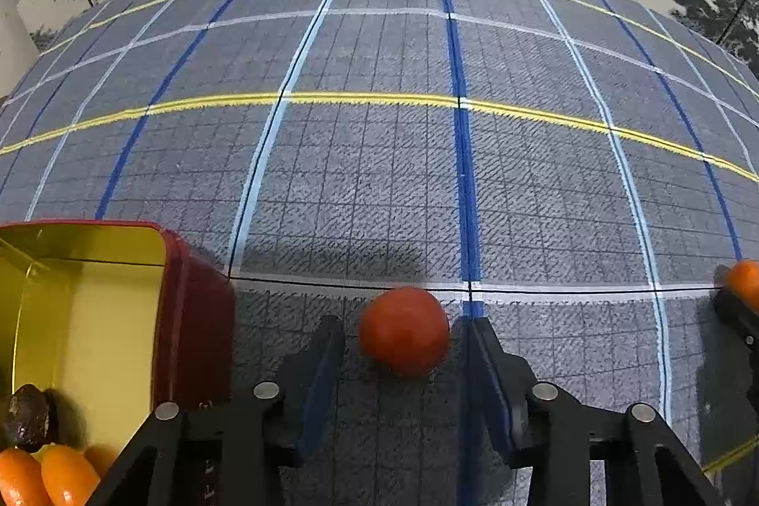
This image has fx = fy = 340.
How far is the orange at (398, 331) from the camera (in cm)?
11.5
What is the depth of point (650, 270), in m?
0.147
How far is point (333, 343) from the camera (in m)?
0.101
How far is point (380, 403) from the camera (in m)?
0.117
